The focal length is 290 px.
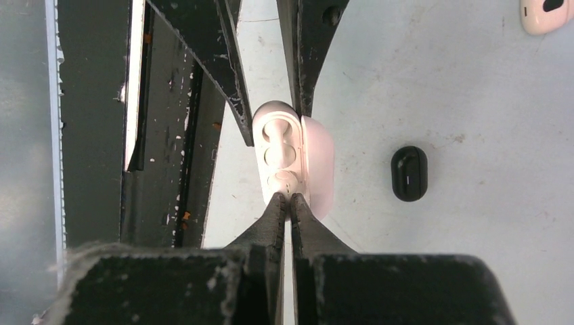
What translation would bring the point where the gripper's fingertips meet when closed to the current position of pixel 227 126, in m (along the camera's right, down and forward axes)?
(-0.064, -0.056, 0.155)

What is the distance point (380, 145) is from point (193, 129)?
0.672 feet

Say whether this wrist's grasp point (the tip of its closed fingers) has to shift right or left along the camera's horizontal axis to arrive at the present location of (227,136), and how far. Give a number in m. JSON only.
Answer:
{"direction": "left", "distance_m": 0.064}

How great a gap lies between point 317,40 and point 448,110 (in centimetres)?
26.9

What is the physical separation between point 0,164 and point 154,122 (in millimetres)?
162

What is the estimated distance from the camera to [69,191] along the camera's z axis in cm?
30.7

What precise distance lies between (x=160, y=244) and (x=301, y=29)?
32.2cm

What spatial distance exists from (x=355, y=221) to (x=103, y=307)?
1.150 feet

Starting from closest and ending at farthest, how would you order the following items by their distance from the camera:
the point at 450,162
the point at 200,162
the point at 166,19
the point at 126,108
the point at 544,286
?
the point at 166,19 < the point at 126,108 < the point at 200,162 < the point at 450,162 < the point at 544,286

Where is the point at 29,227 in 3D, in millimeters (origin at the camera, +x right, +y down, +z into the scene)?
(-289, 72, 320)

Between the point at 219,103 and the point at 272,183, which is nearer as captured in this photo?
the point at 272,183

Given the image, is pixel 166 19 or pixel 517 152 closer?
pixel 166 19

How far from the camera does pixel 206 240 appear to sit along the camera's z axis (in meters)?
0.35

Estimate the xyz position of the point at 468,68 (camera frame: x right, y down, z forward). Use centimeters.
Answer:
(19.0, -10.1, 30.7)

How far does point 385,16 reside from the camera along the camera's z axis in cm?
28.1

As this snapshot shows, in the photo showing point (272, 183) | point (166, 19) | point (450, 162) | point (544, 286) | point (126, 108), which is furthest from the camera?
point (544, 286)

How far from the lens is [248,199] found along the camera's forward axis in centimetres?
33.7

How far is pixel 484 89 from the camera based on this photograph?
0.32 metres

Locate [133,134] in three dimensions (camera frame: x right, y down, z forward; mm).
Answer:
(-158, -29, 295)

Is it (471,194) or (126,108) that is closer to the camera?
(126,108)

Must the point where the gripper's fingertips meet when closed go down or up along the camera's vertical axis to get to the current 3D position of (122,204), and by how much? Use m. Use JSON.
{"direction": "down", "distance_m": 0.029}

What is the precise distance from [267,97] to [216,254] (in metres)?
0.27

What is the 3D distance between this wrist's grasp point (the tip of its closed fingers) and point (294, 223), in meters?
0.05

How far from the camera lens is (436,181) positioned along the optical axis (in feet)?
1.16

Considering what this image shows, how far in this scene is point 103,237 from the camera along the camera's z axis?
1.082 ft

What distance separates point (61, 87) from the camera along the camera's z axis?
10.69 inches

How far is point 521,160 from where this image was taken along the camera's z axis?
35.3 centimetres
